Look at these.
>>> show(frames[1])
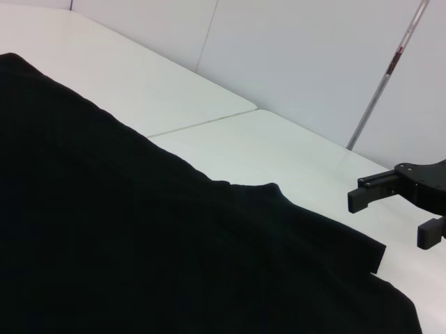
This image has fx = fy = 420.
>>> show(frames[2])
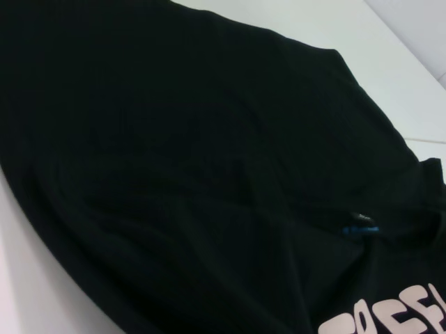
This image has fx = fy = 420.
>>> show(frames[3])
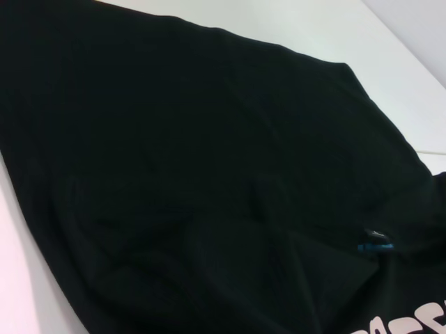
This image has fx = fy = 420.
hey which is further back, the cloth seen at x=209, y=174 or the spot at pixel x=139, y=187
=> The cloth seen at x=209, y=174 sits farther back.
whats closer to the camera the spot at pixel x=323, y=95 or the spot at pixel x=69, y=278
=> The spot at pixel x=69, y=278 is nearer the lens.
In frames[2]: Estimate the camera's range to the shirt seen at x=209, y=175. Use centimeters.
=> Depth: 33.6 centimeters.
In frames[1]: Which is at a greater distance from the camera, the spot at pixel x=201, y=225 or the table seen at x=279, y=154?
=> The table seen at x=279, y=154, I'd say.
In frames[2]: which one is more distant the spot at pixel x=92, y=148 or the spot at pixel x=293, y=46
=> The spot at pixel x=293, y=46 lies farther out.
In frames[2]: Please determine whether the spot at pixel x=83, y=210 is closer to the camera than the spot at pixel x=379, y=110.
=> Yes
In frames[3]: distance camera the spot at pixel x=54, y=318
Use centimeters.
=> Its depth is about 21.9 centimeters.
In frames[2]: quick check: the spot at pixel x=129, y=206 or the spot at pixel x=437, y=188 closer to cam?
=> The spot at pixel x=129, y=206.
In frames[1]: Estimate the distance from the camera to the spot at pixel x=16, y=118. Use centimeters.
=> It's about 50.4 centimeters away.
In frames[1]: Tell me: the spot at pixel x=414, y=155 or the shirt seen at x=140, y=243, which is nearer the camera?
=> The shirt seen at x=140, y=243 is nearer the lens.
